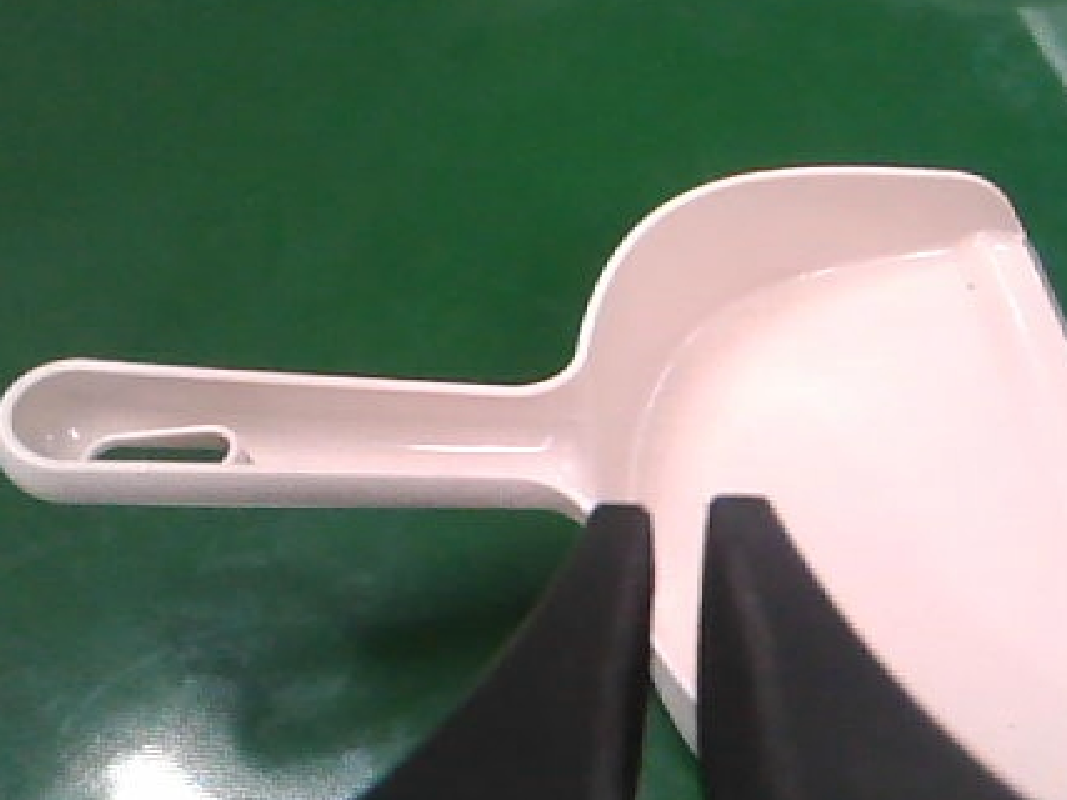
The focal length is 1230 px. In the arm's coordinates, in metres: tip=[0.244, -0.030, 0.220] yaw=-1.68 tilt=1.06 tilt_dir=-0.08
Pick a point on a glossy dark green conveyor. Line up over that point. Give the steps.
Glossy dark green conveyor: at (326, 33)
Spot straight below the gripper: (676, 603)
Gap right in the picture ≈ -0.141 m
Gap up in the picture ≈ 0.333 m
Picture right, in the arm's axes = (cos(yaw), sin(yaw)) = (cos(-1.68), sin(-1.68)) = (-0.109, -0.994)
Picture up, in the arm's axes = (-sin(yaw), cos(yaw)) = (0.994, -0.109)
Move = gap right × picture right + gap up × picture up = -0.141 × (-0.109, -0.994) + 0.333 × (0.994, -0.109) = (0.346, 0.104) m
New position = tip + move = (0.244, -0.030) + (0.346, 0.104) = (0.590, 0.074) m
Length of the move = √(0.346² + 0.104²) = 0.361 m
Lined up already (within 0.02 m)? 0.361 ≥ 0.02, so no
